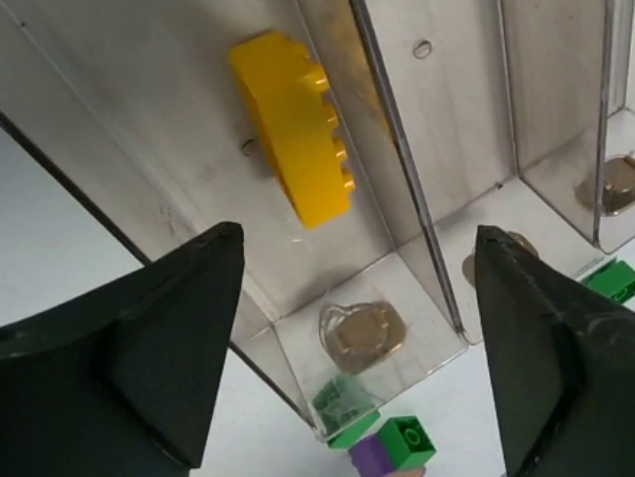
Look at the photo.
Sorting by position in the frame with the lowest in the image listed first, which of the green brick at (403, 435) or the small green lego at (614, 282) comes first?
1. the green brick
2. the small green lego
1
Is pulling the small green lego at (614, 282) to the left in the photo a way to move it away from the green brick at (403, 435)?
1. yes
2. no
2
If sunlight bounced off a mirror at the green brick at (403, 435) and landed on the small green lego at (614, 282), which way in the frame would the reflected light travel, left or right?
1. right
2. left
1
